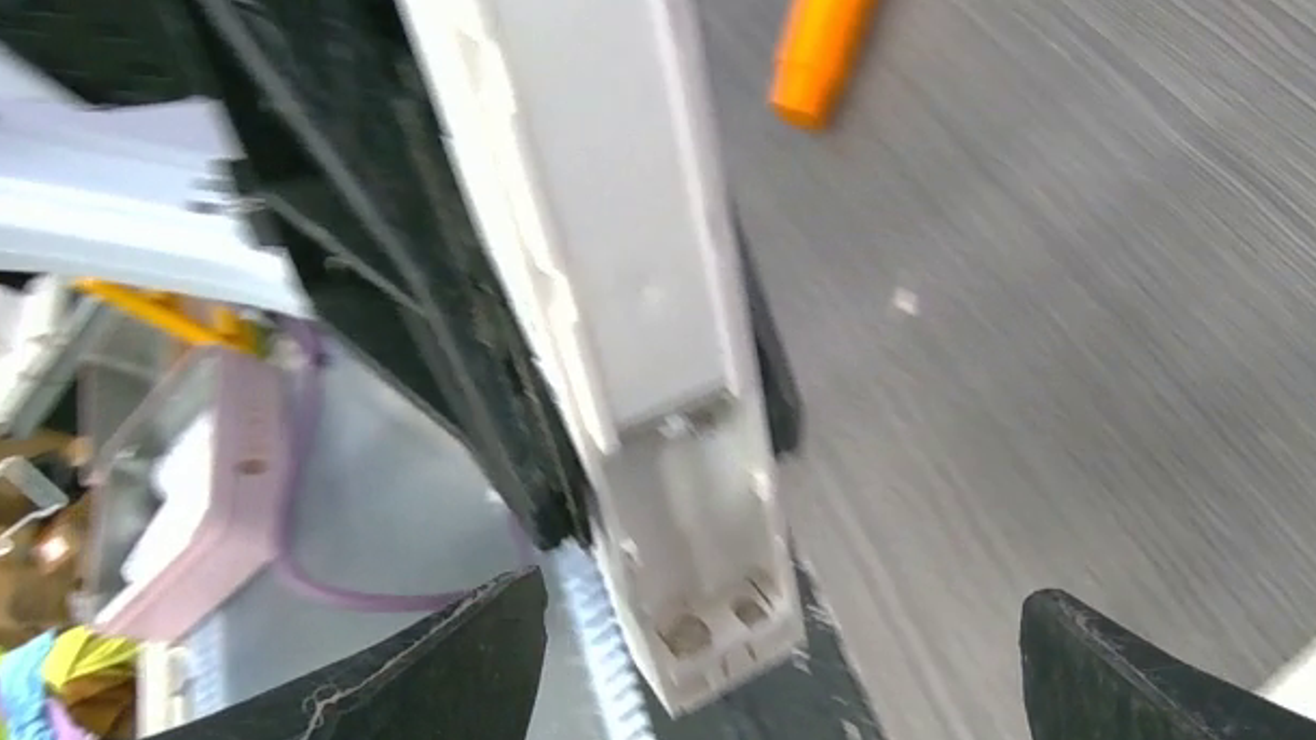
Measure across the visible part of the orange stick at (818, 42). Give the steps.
Physical span ≈ 3.7 cm
Edge pixels: (784, 31), (855, 55)
Span in the image = √((855 - 784)² + (55 - 31)²) = 75 px
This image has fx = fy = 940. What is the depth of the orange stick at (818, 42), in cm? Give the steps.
Distance = focal length · physical span / span in the image = 940 · 3.7 / 75 = 46.4 cm
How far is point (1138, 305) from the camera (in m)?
0.349
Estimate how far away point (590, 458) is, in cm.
13.4
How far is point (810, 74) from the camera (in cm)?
45.9
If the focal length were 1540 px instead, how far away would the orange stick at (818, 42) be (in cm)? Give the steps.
Distance = focal length · physical span / span in the image = 1540 · 3.7 / 75 = 76.0 cm
